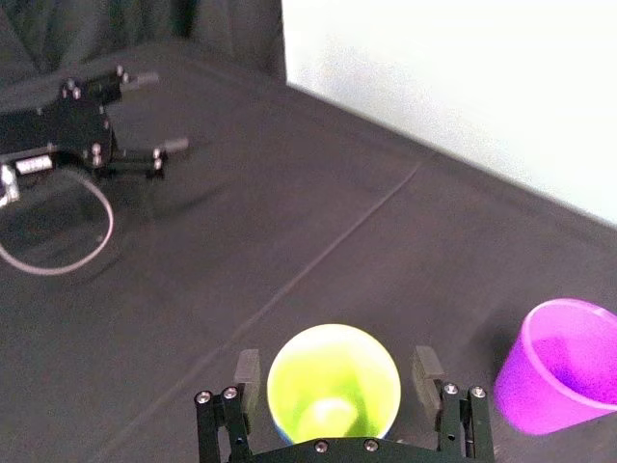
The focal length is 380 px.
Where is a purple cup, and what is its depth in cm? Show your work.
Location: (561, 367)
Endpoints: (555, 299), (555, 431)
Size in the image = 431 - 299 = 132 px
Real size: about 8.3 cm
Depth = focal length * real size / size in the image = 380 * 8.3 / 132 = 23.9 cm
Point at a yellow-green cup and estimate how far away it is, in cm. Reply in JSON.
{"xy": [333, 387], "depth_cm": 22.8}
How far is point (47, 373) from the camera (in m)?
0.28
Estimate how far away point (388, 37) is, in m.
0.71
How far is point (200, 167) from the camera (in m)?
0.45
